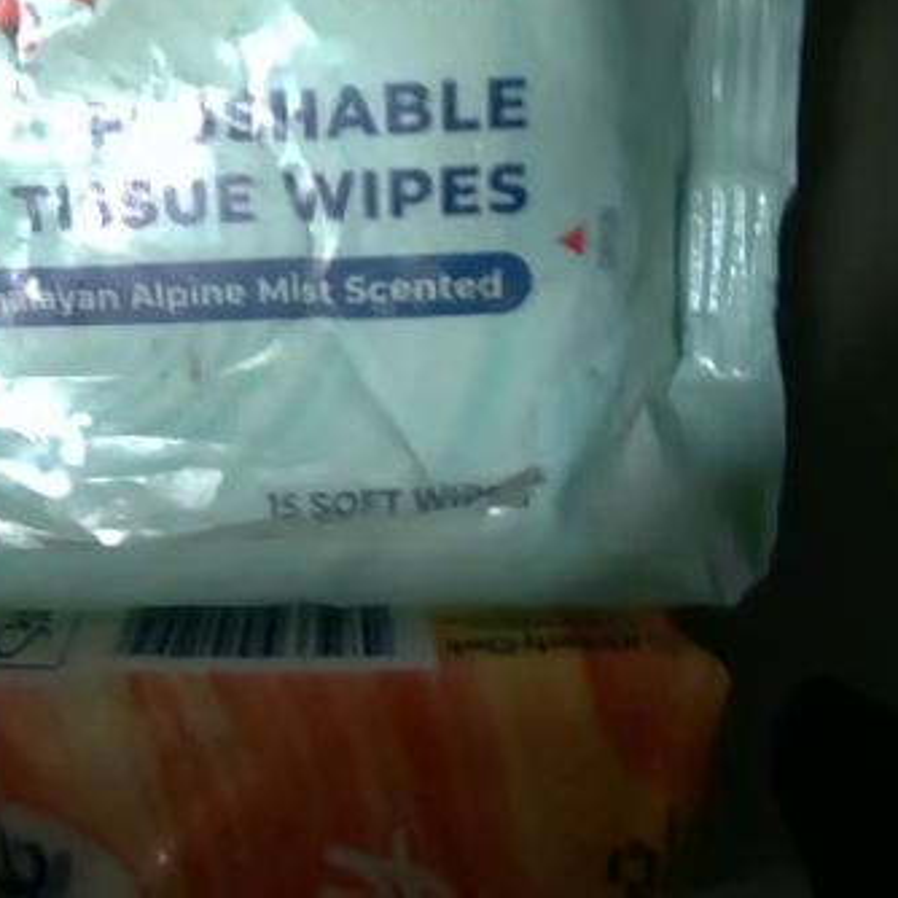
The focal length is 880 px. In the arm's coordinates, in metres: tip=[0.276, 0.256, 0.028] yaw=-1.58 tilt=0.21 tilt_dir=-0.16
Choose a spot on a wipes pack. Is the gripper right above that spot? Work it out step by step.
Wipes pack: pixel (165, 283)
Where the gripper would land: (347, 723)
Gap right in the image ~ -0.015 m
Gap up in the image ~ 0.049 m
Image right, in the arm's axes = (cos(yaw), sin(yaw)) = (cos(-1.58), sin(-1.58)) = (-0.009, -1.000)
Image up, in the arm's axes = (-sin(yaw), cos(yaw)) = (1.000, -0.009)
Move = gap right * image right + gap up * image up = -0.015 * (-0.009, -1.000) + 0.049 * (1.000, -0.009) = (0.049, 0.015) m
New position = tip + move = (0.276, 0.256) + (0.049, 0.015) = (0.325, 0.271) m
Length of the move = sqrt(0.049**2 + 0.015**2) = 0.051 m
Lined up (within 0.02 m)? 0.051 >= 0.02, so no
